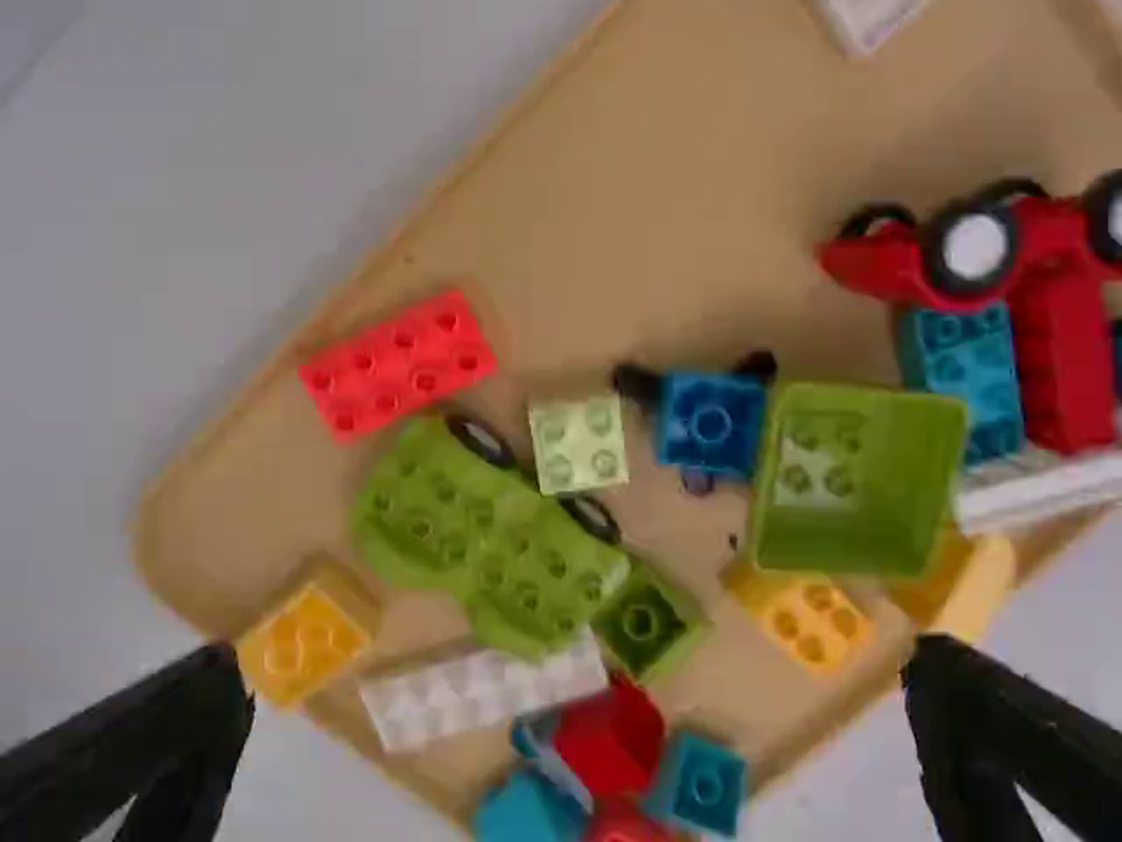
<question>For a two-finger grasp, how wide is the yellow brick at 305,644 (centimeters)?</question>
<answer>3.5 cm</answer>
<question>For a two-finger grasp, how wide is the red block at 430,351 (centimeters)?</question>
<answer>3.2 cm</answer>
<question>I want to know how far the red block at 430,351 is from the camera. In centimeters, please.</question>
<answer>24.0 cm</answer>
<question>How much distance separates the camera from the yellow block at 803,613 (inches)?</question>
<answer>10.4 in</answer>
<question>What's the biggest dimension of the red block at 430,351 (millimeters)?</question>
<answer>64 mm</answer>
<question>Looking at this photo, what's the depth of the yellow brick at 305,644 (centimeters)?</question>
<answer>25.7 cm</answer>
